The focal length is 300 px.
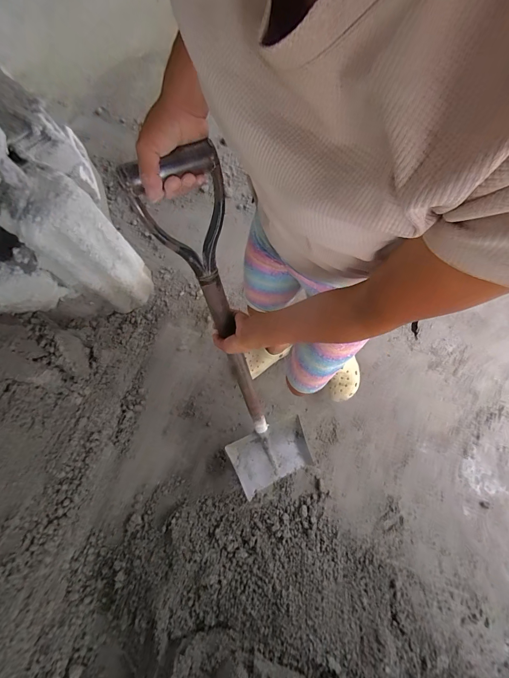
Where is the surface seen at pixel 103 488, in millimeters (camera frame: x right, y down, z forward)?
(-525, 522, 1049)

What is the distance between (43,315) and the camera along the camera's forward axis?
3.350 ft

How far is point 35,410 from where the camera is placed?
914 millimetres

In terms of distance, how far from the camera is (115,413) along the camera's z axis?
108.1cm

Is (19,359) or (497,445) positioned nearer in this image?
(19,359)

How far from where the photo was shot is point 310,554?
950 mm

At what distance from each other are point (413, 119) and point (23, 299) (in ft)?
3.510

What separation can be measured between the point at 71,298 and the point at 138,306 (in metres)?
0.245

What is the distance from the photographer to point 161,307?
1229mm

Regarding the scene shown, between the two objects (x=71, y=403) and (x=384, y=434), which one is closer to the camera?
(x=71, y=403)

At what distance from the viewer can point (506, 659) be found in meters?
0.932

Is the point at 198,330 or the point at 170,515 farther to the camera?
the point at 198,330

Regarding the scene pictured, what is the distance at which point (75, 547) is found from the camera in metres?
0.983

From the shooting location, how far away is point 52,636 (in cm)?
90.9

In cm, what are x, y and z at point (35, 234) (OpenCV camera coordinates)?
(-50.5, -24.2, 69.5)

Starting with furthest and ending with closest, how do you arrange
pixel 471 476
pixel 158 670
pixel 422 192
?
pixel 471 476, pixel 158 670, pixel 422 192

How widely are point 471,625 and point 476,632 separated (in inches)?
1.00

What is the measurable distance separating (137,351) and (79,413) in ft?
0.956

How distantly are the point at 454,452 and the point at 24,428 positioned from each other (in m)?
1.412

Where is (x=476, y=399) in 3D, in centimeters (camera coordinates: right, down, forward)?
(83.1, 22.8, 112.9)

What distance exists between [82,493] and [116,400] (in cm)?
31.0

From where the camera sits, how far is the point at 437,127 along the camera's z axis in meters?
0.116

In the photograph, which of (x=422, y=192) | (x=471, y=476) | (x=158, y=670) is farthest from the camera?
(x=471, y=476)
